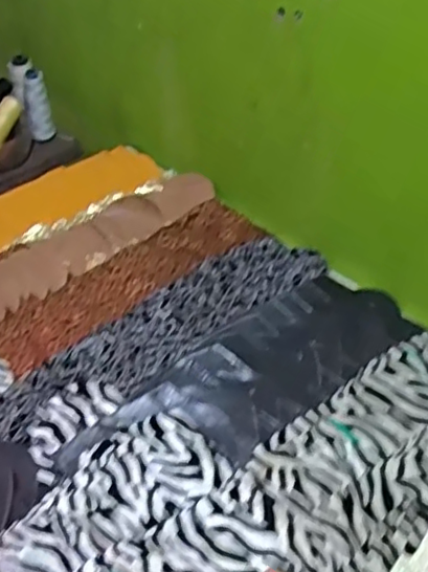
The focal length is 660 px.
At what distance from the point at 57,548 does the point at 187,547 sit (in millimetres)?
122

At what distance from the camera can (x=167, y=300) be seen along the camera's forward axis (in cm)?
83.8

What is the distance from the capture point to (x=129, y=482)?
63.8 centimetres

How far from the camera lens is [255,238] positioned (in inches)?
37.32

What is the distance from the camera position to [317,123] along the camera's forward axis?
2.681 feet

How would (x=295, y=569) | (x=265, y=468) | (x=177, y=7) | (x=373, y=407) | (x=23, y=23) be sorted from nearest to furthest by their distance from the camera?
(x=295, y=569)
(x=265, y=468)
(x=373, y=407)
(x=177, y=7)
(x=23, y=23)

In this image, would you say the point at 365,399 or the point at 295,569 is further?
the point at 365,399

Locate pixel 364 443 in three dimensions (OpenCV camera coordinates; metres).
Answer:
(0.154, 0.163, 0.683)

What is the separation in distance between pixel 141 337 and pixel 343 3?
416 millimetres

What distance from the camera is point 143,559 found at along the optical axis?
0.574 metres

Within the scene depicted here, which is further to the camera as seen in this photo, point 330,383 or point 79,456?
point 330,383

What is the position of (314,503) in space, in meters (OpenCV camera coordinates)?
(0.096, 0.209, 0.627)

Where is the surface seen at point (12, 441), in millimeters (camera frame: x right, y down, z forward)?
(-219, 168, 681)

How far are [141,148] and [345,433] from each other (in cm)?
61.1

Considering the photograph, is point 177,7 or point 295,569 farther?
point 177,7

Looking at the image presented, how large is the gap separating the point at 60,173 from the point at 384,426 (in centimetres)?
63.3

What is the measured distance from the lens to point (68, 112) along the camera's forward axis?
124.3 centimetres

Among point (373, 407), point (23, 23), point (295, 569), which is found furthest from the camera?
point (23, 23)

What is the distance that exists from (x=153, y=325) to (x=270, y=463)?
9.43 inches

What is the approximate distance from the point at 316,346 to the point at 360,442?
0.436 feet

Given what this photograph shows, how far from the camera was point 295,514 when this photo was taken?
0.618m

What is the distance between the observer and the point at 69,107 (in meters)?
1.242

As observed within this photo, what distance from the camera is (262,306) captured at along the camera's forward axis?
2.716 ft
